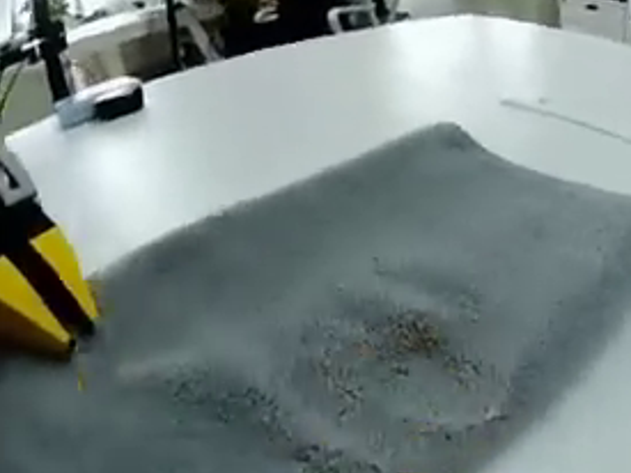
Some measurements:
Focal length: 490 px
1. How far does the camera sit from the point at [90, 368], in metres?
0.172 m
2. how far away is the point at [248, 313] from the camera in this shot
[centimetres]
19.4 cm
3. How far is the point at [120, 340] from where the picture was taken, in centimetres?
18.5 cm
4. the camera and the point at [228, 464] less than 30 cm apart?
yes
